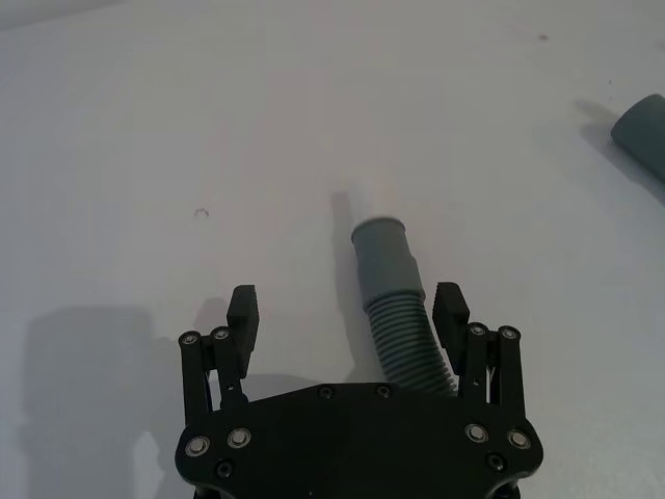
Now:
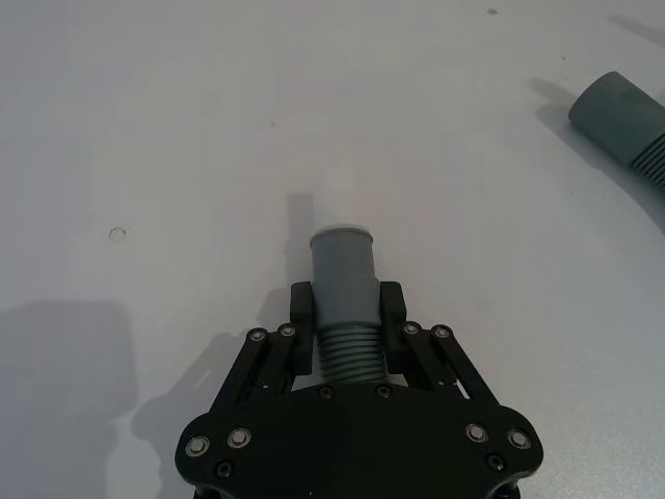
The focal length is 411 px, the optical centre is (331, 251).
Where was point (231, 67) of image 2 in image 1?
[299, 79]
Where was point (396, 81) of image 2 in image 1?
[447, 97]
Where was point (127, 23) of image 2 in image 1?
[212, 40]
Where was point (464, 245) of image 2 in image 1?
[504, 247]
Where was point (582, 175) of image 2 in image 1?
[622, 190]
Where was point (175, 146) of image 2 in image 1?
[249, 145]
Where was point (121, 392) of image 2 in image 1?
hidden
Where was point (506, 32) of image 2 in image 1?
[554, 56]
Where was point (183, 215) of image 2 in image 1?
[254, 204]
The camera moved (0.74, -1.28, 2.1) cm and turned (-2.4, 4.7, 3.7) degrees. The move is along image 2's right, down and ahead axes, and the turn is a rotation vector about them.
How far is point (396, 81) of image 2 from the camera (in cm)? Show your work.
Match in image 1: (447, 97)
Lens distortion: small
Corrected for the turn = (447, 97) rotated by (2.4, -4.7, -3.7) degrees = (402, 74)
Disparity in y = 74 - 81 = -7 px, too small to triangulate
Depth ≈ 21.9 cm
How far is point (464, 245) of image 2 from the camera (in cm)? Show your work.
Match in image 1: (504, 247)
Lens distortion: small
Corrected for the turn = (504, 247) rotated by (2.4, -4.7, -3.7) degrees = (465, 220)
Disparity in y = 220 - 245 = -25 px
Pixels from centre = 220 - 251 = -31 px
Depth = (focal length * move down - pixels from centre * move ahead) / disparity = (411 * (-1.28) - (-31) * 2.1) / (-25) = (-526.08 - (-65.1)) / (-25) = -460.98 / (-25) = 18.4 cm
